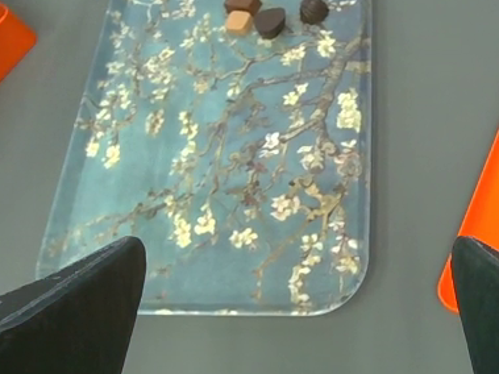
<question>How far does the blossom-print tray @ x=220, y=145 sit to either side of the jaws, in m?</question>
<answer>0.080 m left.</answer>
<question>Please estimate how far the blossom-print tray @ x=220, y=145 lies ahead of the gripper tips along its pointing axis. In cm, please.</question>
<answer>25.8 cm.</answer>
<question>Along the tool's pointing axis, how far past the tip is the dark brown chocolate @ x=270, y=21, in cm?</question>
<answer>37.5 cm.</answer>
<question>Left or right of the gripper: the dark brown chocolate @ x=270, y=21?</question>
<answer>Left.</answer>
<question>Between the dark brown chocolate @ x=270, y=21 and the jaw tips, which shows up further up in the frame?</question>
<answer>The dark brown chocolate @ x=270, y=21.</answer>
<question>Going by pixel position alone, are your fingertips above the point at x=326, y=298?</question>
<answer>Yes.</answer>
